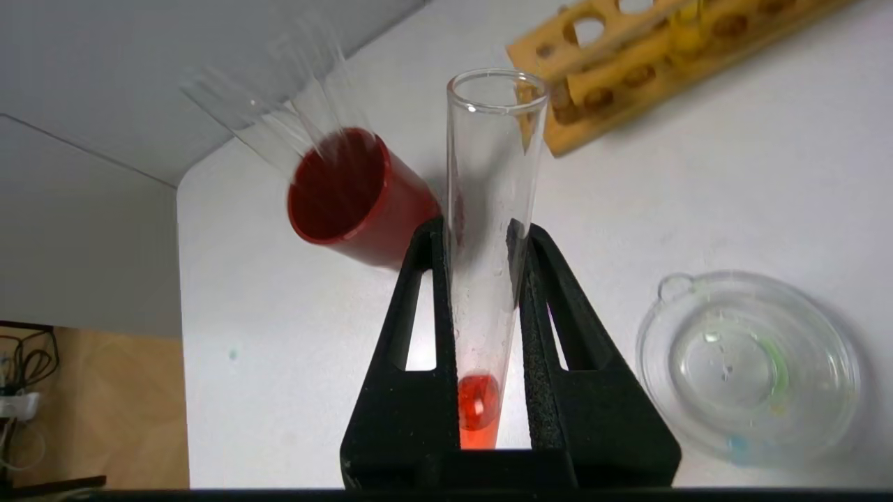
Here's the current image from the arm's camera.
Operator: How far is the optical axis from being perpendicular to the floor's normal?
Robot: 60 degrees
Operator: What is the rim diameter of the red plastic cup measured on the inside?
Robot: 7.4cm
